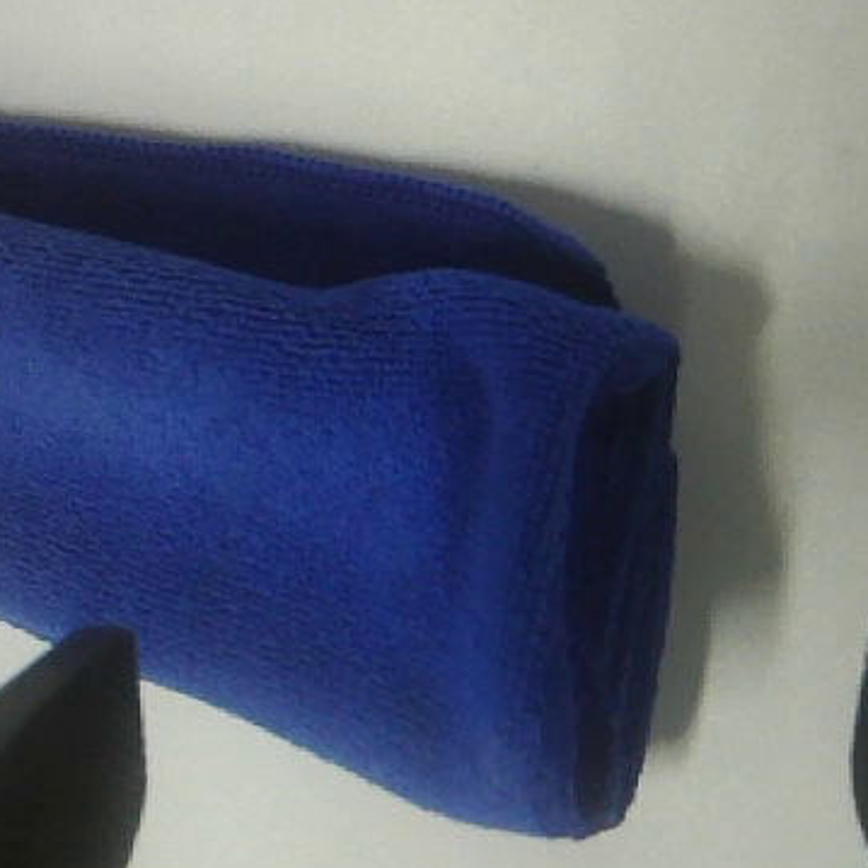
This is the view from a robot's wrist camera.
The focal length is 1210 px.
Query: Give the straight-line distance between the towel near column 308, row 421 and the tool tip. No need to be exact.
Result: 6 centimetres
